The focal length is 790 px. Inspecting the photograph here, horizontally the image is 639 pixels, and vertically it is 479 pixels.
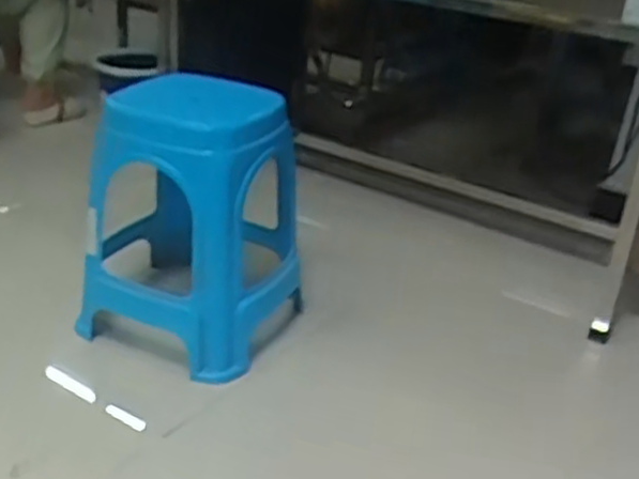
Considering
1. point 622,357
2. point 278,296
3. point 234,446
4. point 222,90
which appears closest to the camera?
point 222,90

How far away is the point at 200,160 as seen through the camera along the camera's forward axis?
1.225 metres

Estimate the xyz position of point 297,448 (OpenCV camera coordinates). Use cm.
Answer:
(-6.0, 56.0, 211.6)

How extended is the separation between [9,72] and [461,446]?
1.669 metres

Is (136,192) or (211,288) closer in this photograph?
(211,288)

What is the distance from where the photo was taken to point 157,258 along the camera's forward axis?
1625 mm

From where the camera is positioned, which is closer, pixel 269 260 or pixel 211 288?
pixel 211 288

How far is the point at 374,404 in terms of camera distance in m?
2.028

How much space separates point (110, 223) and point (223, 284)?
2.193 ft

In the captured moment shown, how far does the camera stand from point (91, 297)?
1375mm

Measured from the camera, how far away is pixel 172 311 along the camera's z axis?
1319 millimetres

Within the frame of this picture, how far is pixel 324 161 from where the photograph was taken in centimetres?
207.6

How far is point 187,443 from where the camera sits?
2.076 m

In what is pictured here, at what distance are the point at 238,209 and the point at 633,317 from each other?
880 mm

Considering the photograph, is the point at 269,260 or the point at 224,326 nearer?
the point at 224,326

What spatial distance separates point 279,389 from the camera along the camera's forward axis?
6.443 ft

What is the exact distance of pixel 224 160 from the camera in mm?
1244

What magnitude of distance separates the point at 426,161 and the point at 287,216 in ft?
4.213

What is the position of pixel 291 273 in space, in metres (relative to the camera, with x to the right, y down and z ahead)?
(-0.052, 0.063, 1.480)

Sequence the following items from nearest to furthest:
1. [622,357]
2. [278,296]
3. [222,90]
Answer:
1. [222,90]
2. [278,296]
3. [622,357]

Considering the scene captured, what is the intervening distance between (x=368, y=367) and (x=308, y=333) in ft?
1.390

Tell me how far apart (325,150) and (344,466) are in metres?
0.849

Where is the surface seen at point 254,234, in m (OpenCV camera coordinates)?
(-0.126, -0.009, 1.526)
